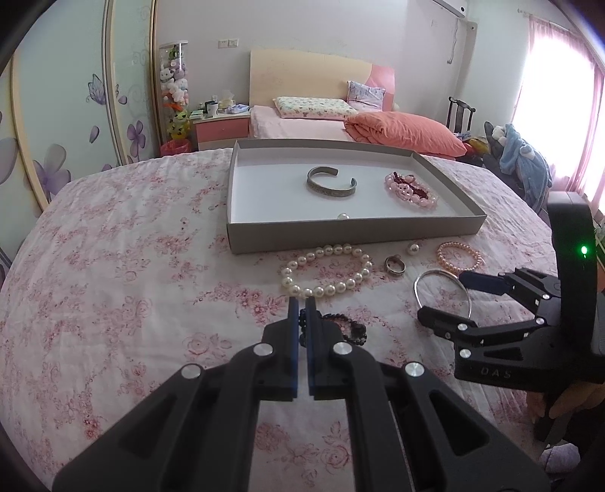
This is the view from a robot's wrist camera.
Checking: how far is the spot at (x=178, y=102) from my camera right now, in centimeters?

Maybe 146.4 centimeters.

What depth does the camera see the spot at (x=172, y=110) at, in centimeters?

It's about 151.2 centimeters away.

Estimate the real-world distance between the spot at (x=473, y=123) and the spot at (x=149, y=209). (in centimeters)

~326.9 centimeters

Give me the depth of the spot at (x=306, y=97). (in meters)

1.859 meters.

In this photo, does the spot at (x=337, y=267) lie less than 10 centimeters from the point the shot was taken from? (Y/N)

N

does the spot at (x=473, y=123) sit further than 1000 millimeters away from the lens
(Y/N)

Y

